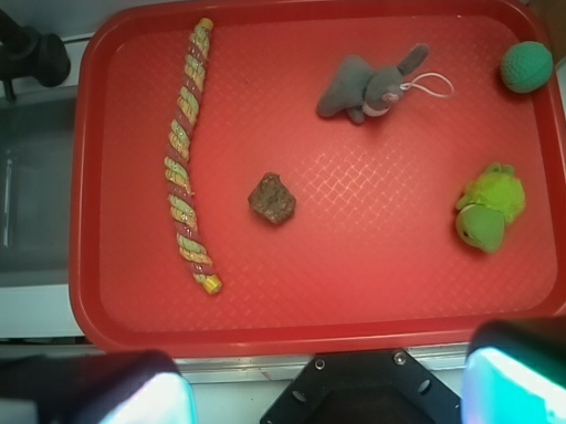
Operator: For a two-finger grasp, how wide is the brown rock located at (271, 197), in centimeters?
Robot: Maybe 3.4 cm.
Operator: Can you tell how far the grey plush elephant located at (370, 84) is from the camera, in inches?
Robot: About 10.7 in from the camera.
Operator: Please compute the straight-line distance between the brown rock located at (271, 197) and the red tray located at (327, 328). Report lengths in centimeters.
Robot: Somewhere around 10.7 cm.
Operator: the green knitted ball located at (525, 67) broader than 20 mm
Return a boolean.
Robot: True
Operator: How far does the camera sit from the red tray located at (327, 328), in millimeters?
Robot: The red tray located at (327, 328) sits about 276 mm away.
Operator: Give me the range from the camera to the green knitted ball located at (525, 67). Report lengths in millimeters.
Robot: The depth is 290 mm.
